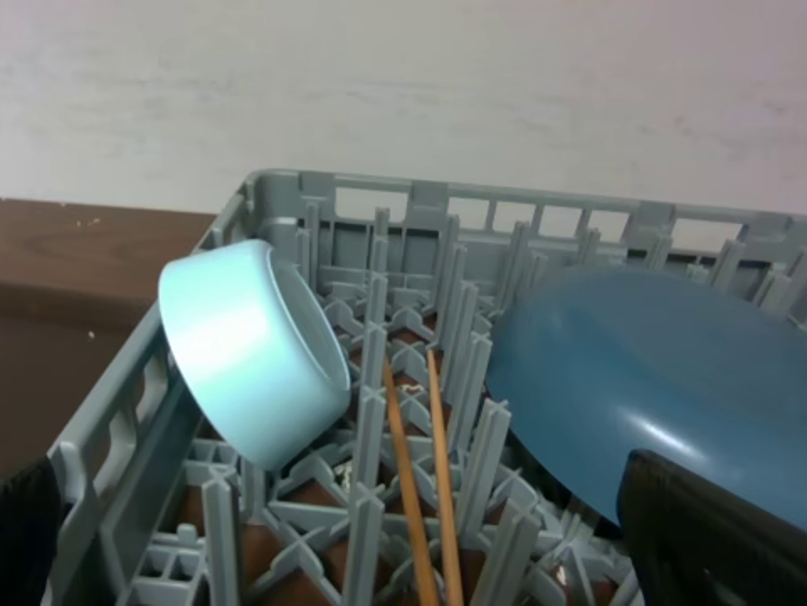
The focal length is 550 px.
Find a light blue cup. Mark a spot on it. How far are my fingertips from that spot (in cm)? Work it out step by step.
Where the fingertips would meet: pixel (339, 500), depth ≈ 9.5 cm
Light blue cup: pixel (251, 337), depth ≈ 23.1 cm
Ahead = object depth - fingertip depth = 23.1 - 9.5 = 13.6 cm
Right of the fingertips ≈ -3.8 cm
Down from the fingertips ≈ -1.9 cm
Total distance = √(ahead² + right² + down²) = √(13.6² + (-3.8)² + (-1.9)²) = 14.2 cm
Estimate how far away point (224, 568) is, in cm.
21.0
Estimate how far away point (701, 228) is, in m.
0.529
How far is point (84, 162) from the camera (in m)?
0.604
